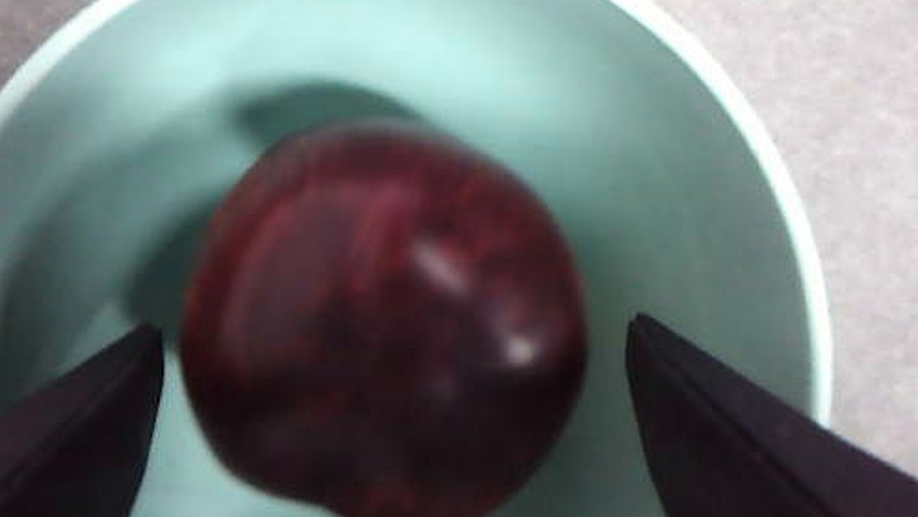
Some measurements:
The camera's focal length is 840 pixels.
- the dark maroon plum at x=385, y=253 z distance from camera (millimeters): 108
- the dark maroon plum at x=385, y=253 width, estimated (millimeters): 55
